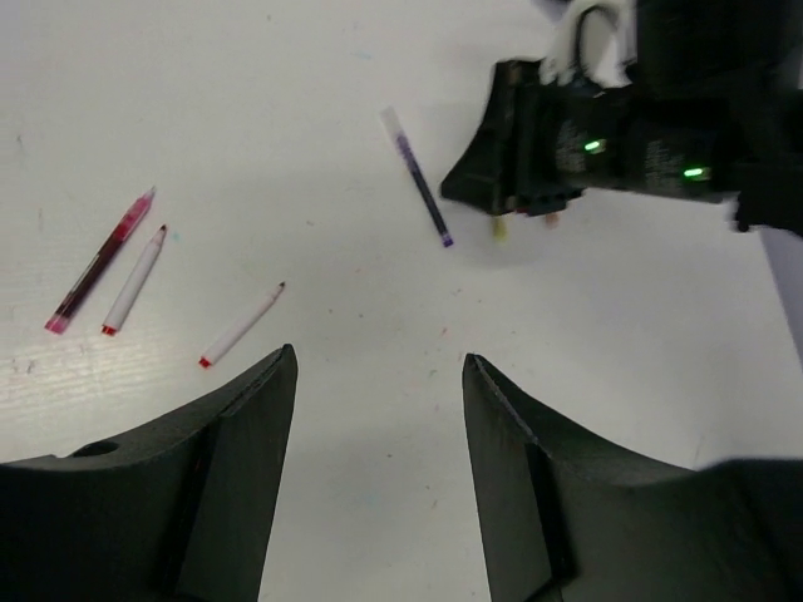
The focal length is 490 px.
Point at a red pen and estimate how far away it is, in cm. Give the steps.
Location: (57, 325)
Edges: (52, 331), (153, 189)
Apparent span = √((153 − 52)² + (331 − 189)²) = 174 px
True span ≈ 12.2 cm
Depth = focal length × true span ÷ apparent span = 490 × 12.2 ÷ 174 = 34.4 cm
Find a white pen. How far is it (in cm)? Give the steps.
Location: (118, 312)
Edges: (106, 334), (166, 227)
Apparent span = √((166 − 106)² + (334 − 227)²) = 123 px
True span ≈ 8.8 cm
Depth = focal length × true span ÷ apparent span = 490 × 8.8 ÷ 123 = 35.1 cm
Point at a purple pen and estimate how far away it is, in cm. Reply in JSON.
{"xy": [389, 116], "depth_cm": 46.2}
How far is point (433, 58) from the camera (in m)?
0.497
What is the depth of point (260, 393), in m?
0.111
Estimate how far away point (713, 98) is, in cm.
23.2
